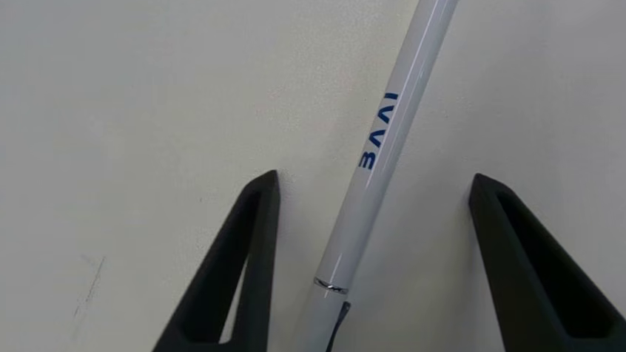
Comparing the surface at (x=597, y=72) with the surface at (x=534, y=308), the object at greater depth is the surface at (x=597, y=72).
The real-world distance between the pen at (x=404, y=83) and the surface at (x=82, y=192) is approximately 80 mm.
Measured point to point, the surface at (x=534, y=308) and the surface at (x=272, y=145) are 67 mm apart.
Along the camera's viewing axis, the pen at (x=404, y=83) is 113 mm out.
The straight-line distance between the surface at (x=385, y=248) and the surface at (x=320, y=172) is 24 mm.
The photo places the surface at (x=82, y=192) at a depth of 116 mm.
